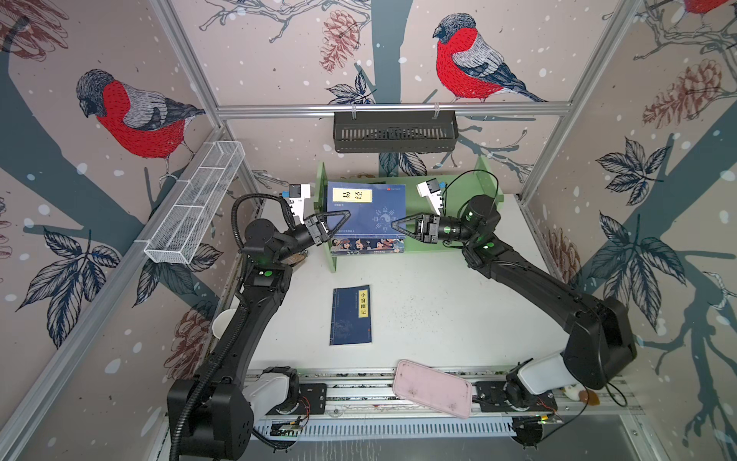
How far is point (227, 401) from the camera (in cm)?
38.0
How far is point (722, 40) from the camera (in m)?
0.526
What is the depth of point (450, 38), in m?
0.815
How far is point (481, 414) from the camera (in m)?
0.723
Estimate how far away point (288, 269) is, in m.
0.590
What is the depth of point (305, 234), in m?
0.607
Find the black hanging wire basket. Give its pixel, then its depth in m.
(355, 131), 0.953 m
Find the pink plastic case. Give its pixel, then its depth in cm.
(445, 391), 73.3 cm
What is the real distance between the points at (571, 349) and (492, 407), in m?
0.388
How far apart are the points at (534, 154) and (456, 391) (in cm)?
90.4
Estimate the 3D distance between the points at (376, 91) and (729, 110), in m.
0.806
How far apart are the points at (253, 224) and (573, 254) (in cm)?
100.8
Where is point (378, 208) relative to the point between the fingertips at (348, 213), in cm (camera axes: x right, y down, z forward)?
7.0, -1.4, 0.2
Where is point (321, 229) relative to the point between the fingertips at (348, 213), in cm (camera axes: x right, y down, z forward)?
-5.5, 3.6, -4.0
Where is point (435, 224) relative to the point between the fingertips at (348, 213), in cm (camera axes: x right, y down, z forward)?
19.5, 2.6, -4.6
